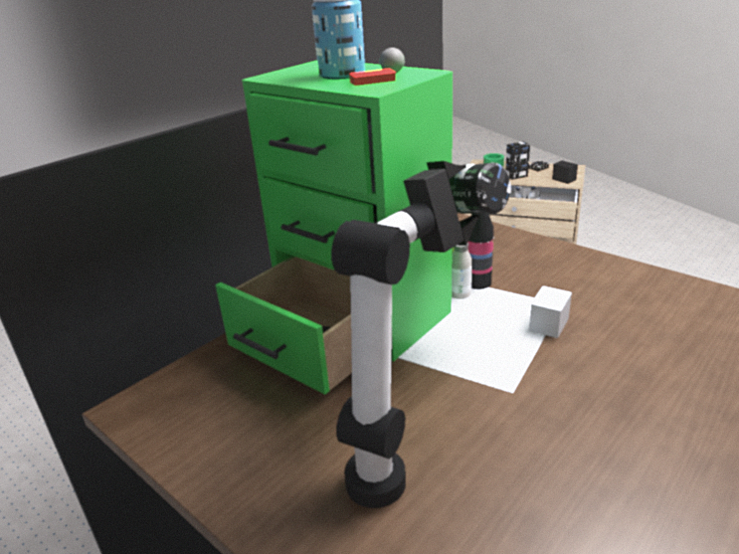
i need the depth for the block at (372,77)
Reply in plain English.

Approximately 96.4 cm.

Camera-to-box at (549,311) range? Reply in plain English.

113.9 cm, roughly.

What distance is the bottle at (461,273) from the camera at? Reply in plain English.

Approximately 126.8 cm.

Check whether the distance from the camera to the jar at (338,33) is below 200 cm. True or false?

True.

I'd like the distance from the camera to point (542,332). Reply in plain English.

Somewhere near 116.9 cm.

